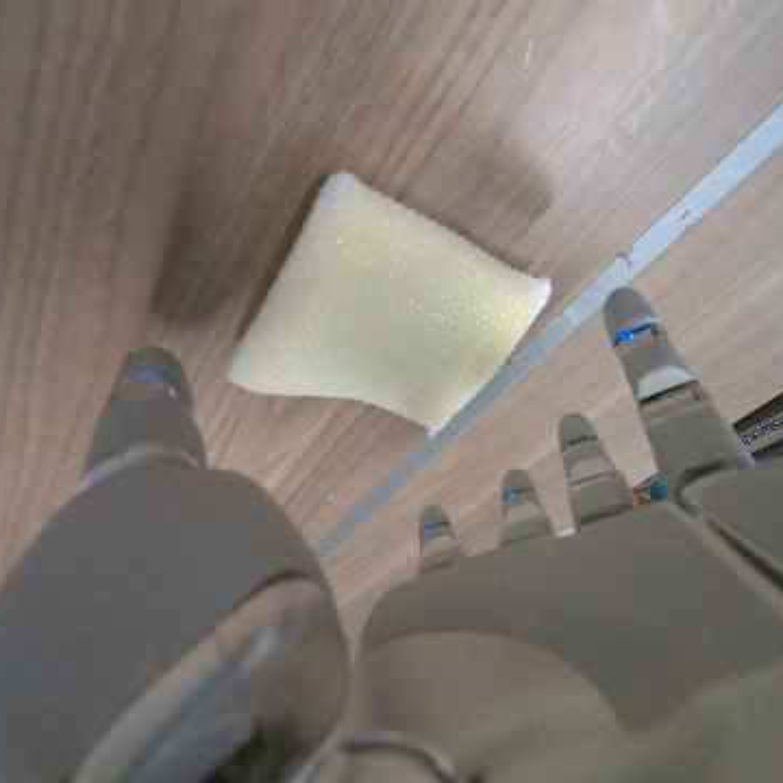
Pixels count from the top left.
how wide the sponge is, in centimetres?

Probably around 6.6 cm.

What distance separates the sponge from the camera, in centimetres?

Roughly 16.1 cm from the viewpoint.

